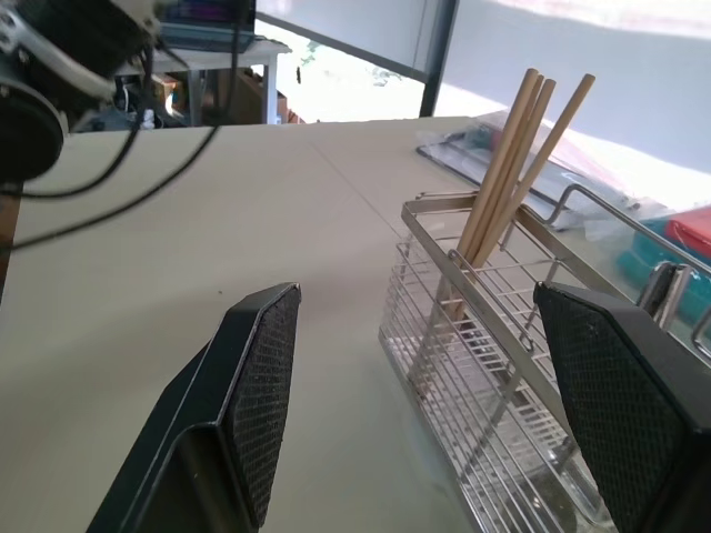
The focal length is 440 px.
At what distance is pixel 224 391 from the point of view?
0.201ft

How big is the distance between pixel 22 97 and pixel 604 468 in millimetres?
299

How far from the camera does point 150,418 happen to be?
6.1cm

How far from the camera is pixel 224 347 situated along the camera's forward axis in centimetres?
6.9

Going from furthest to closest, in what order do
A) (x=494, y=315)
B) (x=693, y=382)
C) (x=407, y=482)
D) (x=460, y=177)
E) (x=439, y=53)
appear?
(x=439, y=53)
(x=460, y=177)
(x=407, y=482)
(x=494, y=315)
(x=693, y=382)

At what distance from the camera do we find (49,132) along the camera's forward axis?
0.25m

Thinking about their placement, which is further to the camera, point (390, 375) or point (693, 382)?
point (390, 375)

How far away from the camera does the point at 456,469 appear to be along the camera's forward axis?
28.6 cm

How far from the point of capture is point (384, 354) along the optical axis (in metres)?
0.37

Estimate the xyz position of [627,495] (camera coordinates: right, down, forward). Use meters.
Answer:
(0.042, 0.035, 0.067)

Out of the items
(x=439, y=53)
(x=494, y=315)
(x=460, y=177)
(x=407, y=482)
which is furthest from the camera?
(x=439, y=53)

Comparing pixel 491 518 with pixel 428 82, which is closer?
pixel 491 518

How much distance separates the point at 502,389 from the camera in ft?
0.70

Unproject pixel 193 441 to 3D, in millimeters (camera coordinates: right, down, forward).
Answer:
(-21, 23, 57)

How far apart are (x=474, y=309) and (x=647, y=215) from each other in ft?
1.66

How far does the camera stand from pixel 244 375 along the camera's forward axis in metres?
0.07

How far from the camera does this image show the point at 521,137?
271 mm

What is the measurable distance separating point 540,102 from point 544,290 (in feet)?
0.67

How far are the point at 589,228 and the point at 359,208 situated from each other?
317mm

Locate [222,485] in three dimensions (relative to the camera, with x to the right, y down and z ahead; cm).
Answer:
(-1.8, 3.1, 6.2)

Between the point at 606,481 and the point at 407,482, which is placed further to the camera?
the point at 407,482

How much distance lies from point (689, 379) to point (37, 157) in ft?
1.01

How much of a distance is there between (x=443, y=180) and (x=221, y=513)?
0.65 metres
